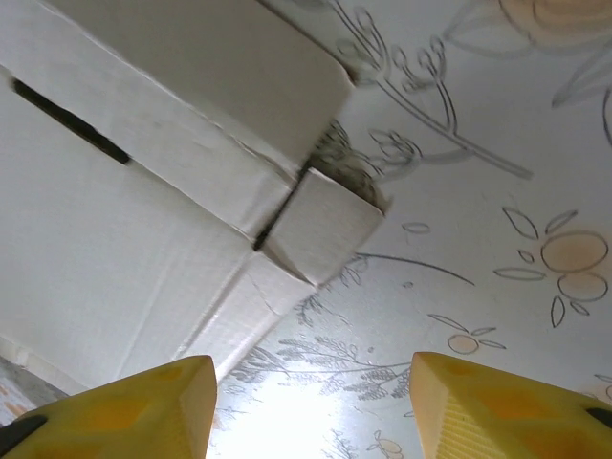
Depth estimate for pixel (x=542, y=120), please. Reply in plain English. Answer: From where the picture was taken, pixel (x=542, y=120) is about 7.4cm away.
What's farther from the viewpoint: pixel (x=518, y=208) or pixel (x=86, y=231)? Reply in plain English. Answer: Looking at pixel (x=518, y=208) and pixel (x=86, y=231), the one further back is pixel (x=86, y=231).
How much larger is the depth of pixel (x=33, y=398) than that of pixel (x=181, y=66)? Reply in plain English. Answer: The camera's distance to pixel (x=33, y=398) is greater than its distance to pixel (x=181, y=66) by 29.0cm.
